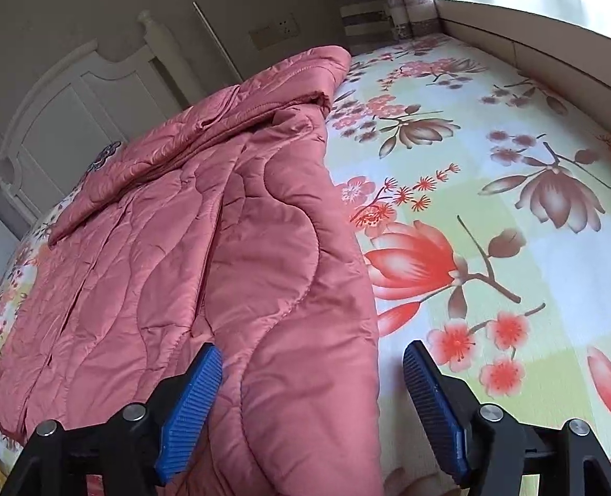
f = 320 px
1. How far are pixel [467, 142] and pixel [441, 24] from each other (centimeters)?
39.2 cm
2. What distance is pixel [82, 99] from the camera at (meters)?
1.125 m
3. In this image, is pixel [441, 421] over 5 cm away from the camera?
yes
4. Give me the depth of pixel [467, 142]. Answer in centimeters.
20.3 cm
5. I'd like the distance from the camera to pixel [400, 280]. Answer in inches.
6.0 in
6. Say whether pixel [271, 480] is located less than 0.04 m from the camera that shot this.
no
